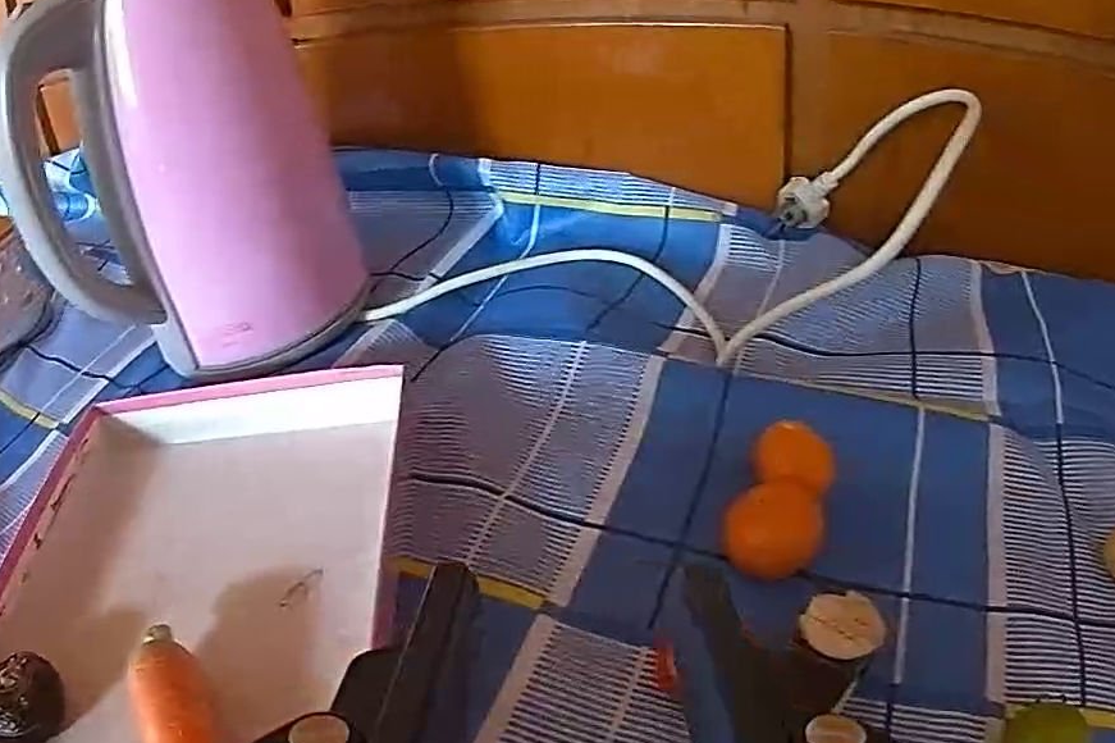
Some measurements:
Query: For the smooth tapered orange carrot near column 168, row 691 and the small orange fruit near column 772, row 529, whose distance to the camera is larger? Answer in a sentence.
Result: Of the smooth tapered orange carrot near column 168, row 691 and the small orange fruit near column 772, row 529, the camera is farther from the small orange fruit.
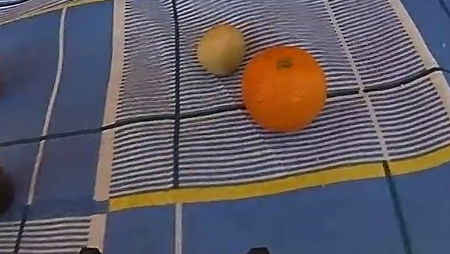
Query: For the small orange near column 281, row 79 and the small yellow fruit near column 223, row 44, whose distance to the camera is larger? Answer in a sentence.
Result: Of the small orange near column 281, row 79 and the small yellow fruit near column 223, row 44, the camera is farther from the small yellow fruit.
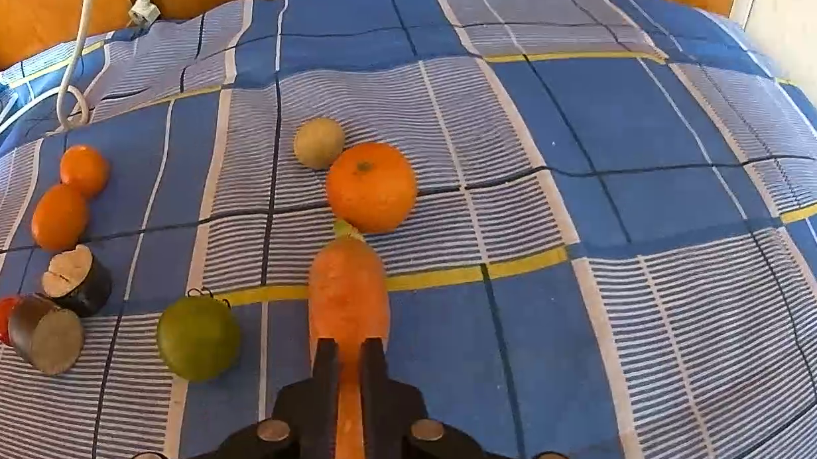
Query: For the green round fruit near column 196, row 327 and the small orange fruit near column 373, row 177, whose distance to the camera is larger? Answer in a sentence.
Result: Of the green round fruit near column 196, row 327 and the small orange fruit near column 373, row 177, the camera is farther from the small orange fruit.
